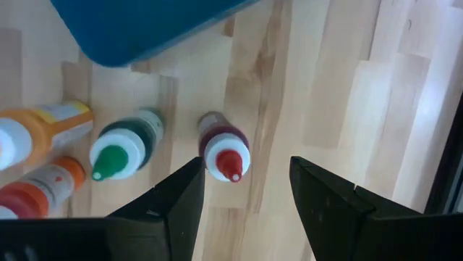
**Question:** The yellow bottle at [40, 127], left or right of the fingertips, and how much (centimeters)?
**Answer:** 12.5 to the left

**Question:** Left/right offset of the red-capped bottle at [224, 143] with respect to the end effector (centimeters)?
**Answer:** 1.4 to the left

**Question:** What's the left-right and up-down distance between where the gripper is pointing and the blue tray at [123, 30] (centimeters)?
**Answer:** 10.3 to the left and 6.5 up

